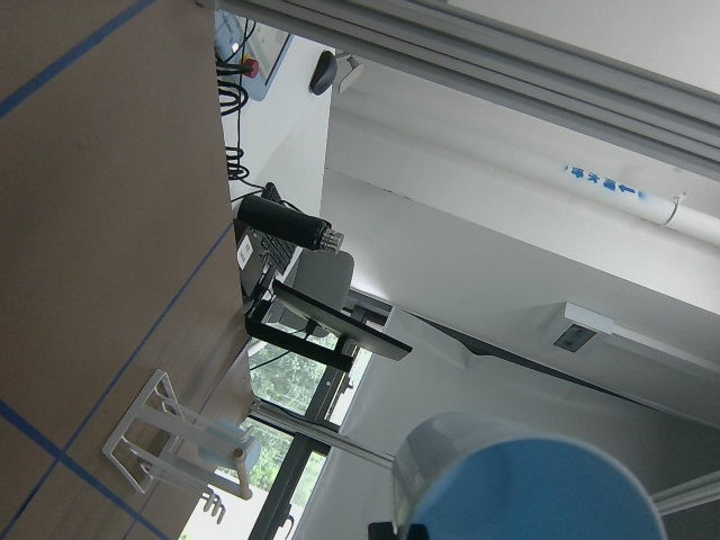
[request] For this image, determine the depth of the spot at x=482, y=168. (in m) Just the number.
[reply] 2.56
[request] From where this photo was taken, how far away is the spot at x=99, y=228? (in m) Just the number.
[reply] 0.51
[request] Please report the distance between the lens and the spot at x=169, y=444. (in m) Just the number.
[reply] 0.92
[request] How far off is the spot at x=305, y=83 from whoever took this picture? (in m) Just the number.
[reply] 1.21
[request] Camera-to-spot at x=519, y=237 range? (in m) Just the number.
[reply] 2.37
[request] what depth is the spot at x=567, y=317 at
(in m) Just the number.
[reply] 2.53
